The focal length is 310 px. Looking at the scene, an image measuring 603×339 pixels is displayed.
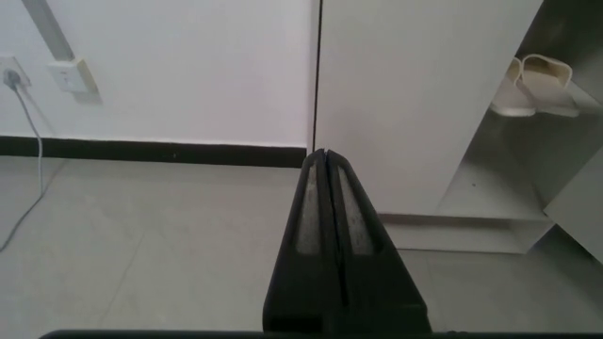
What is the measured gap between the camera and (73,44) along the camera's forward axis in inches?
29.41

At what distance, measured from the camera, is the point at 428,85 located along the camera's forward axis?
0.46 metres

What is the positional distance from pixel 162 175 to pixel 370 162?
661 millimetres

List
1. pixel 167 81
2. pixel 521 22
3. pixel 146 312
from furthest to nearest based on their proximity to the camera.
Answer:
pixel 167 81 > pixel 146 312 > pixel 521 22

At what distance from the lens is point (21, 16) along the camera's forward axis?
2.331ft

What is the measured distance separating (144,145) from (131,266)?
1.214 ft

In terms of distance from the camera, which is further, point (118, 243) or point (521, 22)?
point (118, 243)

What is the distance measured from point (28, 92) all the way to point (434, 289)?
46.38 inches

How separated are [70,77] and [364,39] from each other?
29.96 inches

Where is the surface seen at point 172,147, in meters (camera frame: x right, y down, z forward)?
(-0.386, -0.081, 0.935)

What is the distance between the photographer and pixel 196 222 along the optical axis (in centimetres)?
82.6

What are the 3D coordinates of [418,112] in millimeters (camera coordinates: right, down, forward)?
(187, -98, 489)

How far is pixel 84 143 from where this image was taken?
94.4 centimetres

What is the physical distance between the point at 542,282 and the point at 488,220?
17.9 cm

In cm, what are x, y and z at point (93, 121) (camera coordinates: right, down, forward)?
(-60.4, -15.5, 90.0)

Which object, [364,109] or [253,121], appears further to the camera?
[253,121]

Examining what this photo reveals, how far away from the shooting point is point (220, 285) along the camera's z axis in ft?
2.33

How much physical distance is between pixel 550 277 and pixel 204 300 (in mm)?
825

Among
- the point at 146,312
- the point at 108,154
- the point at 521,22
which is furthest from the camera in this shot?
the point at 108,154

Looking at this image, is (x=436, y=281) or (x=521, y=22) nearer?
(x=521, y=22)

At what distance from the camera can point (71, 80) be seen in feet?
2.56

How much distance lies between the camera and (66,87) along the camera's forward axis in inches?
31.34

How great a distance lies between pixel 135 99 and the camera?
2.768 ft
